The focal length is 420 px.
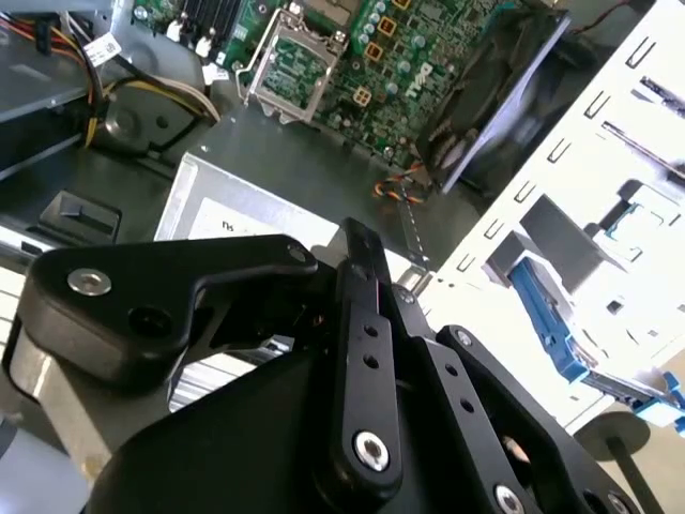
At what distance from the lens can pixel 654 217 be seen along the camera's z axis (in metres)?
0.37

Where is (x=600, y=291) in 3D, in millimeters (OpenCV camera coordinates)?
(158, 22, 256)

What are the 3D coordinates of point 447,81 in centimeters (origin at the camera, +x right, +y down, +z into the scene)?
(8.0, -13.1, 31.6)

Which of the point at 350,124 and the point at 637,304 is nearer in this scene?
the point at 350,124

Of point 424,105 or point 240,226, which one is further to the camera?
point 424,105

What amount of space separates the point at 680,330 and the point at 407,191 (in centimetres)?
38.2

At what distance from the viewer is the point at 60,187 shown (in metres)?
0.29

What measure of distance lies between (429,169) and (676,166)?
0.861ft

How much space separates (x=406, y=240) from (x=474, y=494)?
194 millimetres

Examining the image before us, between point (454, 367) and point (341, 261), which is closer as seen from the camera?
point (454, 367)

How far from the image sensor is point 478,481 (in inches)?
2.51

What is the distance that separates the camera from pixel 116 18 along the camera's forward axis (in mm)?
304

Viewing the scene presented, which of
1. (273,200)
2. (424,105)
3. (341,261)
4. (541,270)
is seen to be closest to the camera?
(341,261)

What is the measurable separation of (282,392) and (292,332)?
41 mm

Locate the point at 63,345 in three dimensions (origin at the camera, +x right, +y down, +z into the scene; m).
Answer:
(-0.043, 0.014, 0.065)

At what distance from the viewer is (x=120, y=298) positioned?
7.0cm

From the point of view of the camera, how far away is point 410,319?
11.2 cm

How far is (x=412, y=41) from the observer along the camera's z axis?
0.30 metres

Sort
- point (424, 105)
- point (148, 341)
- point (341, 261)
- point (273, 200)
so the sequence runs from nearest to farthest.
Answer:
point (148, 341)
point (341, 261)
point (273, 200)
point (424, 105)

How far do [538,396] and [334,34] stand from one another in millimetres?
466

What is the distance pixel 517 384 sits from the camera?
10.0 cm

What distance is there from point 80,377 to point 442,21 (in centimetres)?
31.6

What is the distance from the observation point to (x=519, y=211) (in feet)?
0.65
